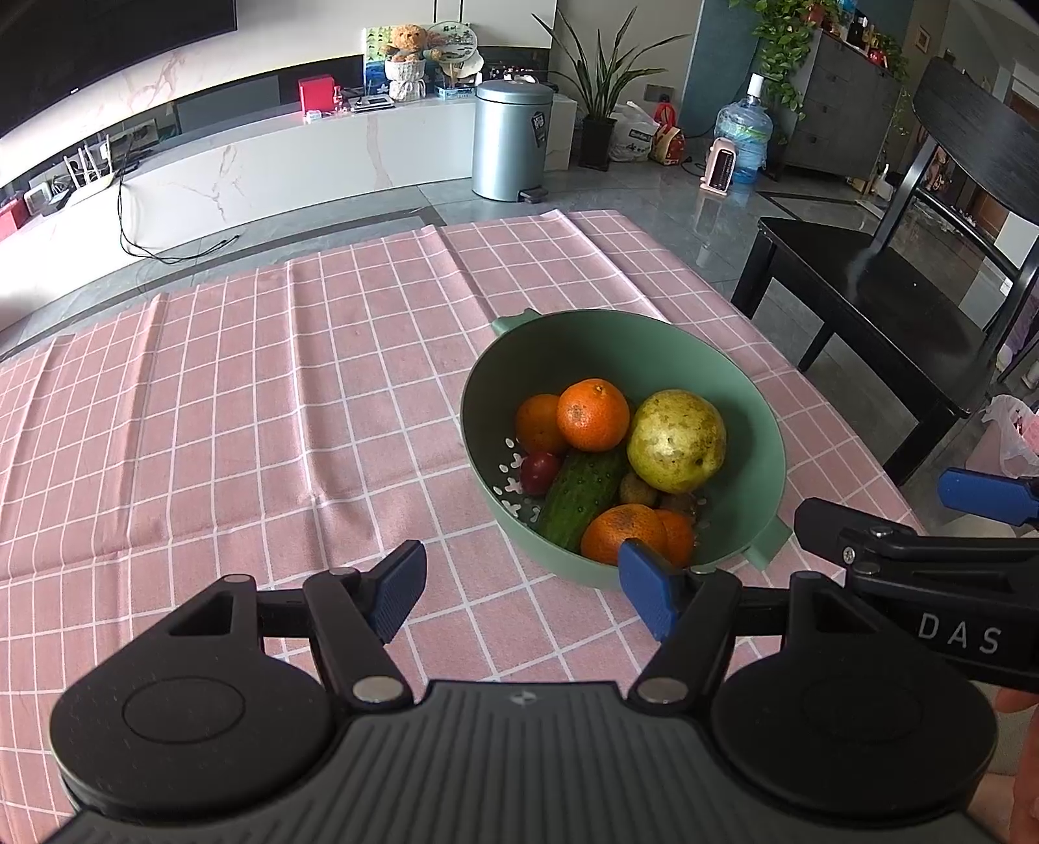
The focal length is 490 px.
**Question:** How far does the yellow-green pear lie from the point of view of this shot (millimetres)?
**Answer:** Its depth is about 270 mm.

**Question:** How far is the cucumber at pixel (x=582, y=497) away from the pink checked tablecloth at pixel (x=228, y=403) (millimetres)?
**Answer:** Estimated: 300 mm.

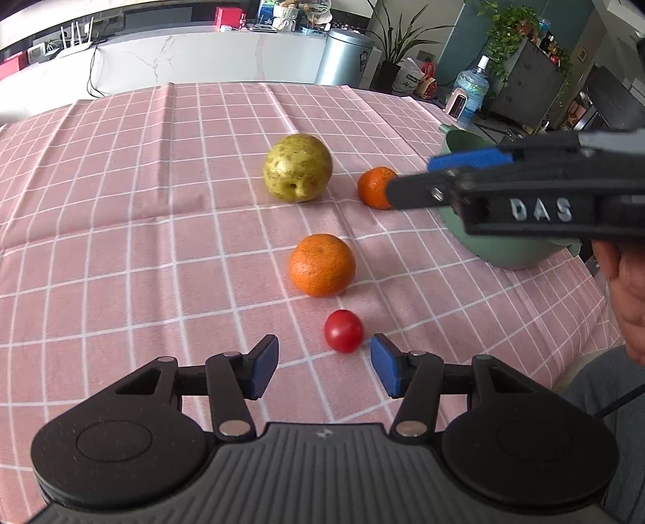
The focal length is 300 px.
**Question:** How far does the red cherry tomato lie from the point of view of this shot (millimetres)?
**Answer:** Its depth is about 195 mm.

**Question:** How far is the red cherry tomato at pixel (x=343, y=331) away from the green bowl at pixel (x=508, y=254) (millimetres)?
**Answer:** Estimated: 198 mm.

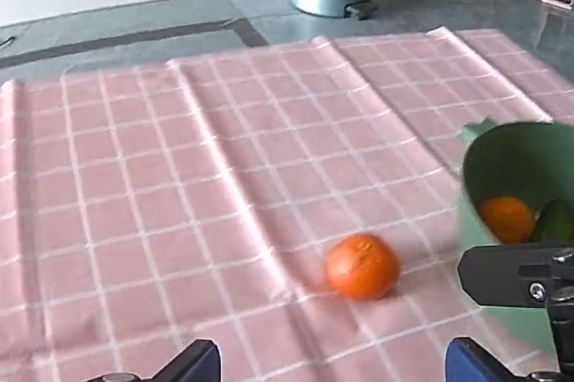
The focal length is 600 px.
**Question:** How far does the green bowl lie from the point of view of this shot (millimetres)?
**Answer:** Its depth is about 440 mm.

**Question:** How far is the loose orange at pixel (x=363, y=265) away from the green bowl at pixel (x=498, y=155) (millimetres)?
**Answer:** Estimated: 144 mm.

